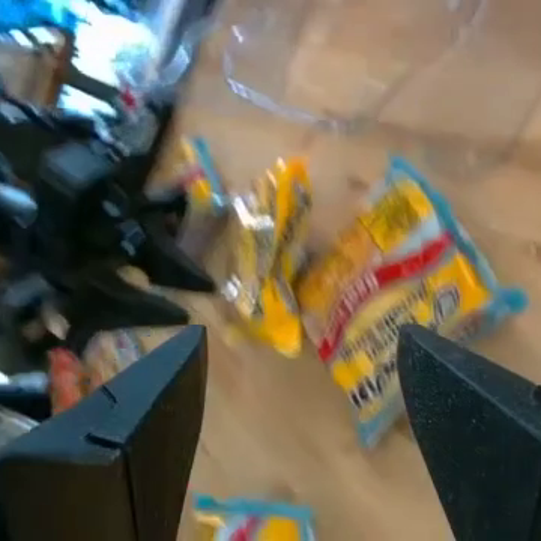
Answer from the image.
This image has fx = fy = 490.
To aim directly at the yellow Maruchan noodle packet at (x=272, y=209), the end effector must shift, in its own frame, down.
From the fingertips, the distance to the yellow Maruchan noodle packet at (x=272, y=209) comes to 24.7 centimeters.
